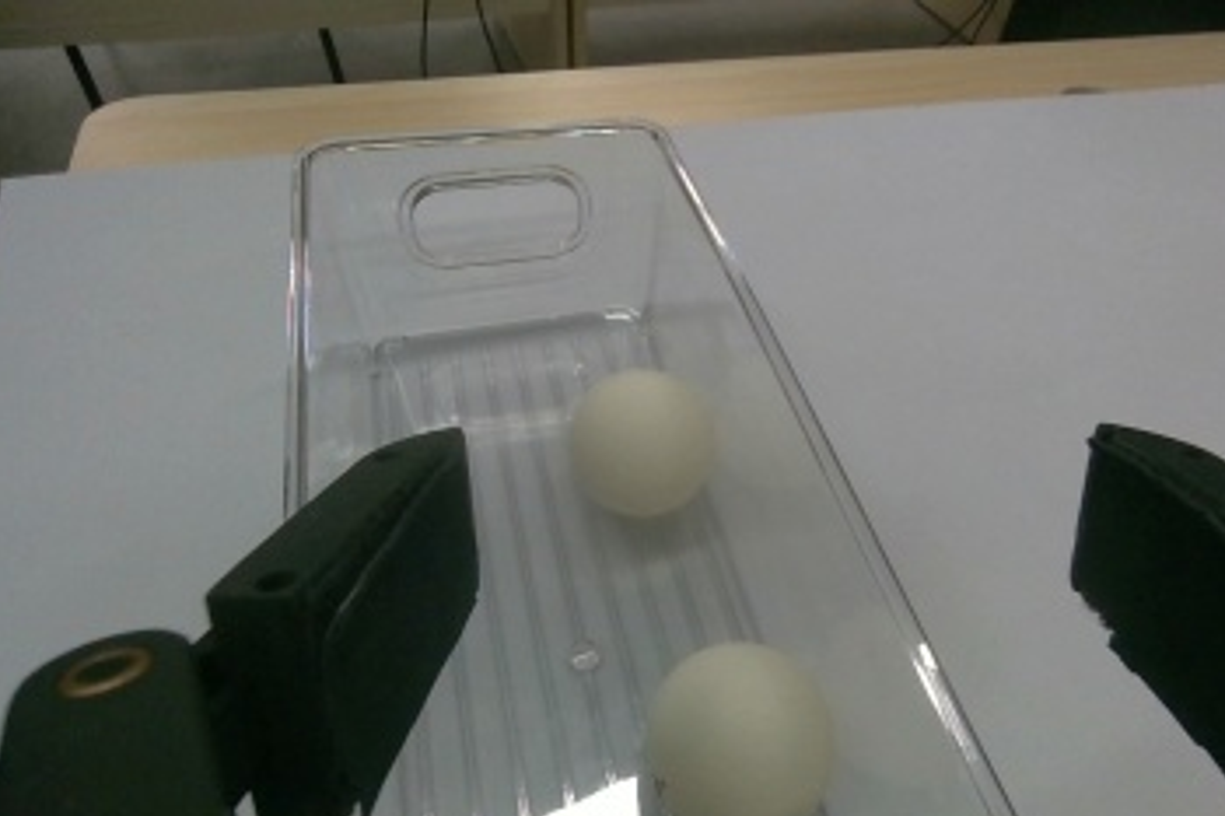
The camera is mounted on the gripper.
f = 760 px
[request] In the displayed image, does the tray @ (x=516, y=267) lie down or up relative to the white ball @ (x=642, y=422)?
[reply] up
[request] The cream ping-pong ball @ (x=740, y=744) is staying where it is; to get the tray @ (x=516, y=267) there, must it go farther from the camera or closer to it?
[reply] closer
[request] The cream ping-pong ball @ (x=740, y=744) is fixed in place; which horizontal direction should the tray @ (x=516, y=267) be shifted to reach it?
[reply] right
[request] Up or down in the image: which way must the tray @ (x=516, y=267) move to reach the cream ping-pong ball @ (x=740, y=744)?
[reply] down
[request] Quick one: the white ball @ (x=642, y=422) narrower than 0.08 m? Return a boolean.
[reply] true
